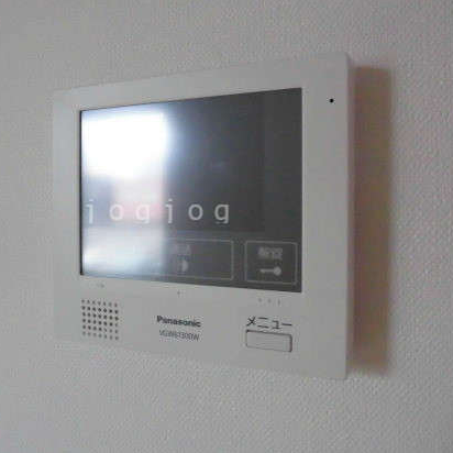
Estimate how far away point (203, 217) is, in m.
0.26
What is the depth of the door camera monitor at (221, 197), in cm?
27.6
